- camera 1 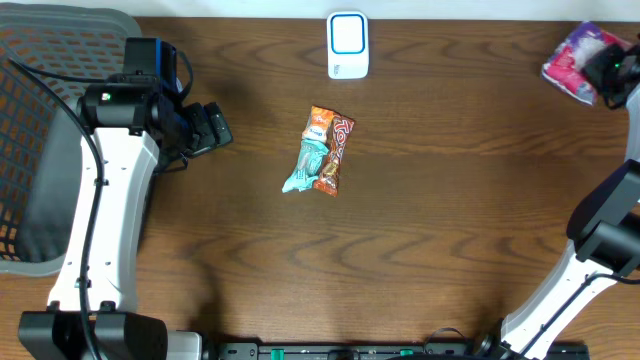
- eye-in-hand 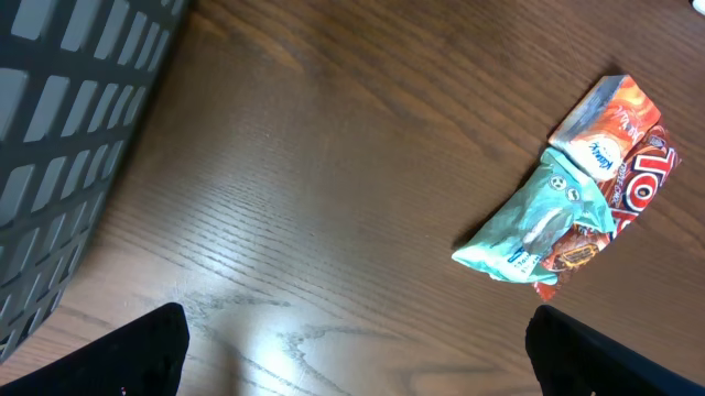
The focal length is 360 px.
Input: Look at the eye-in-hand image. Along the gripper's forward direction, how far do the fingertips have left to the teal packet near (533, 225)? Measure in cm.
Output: 17.5 cm.
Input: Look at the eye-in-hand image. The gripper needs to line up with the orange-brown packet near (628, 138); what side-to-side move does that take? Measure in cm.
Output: Right: 21.7 cm.
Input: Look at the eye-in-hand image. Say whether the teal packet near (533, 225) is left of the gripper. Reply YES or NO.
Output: NO.
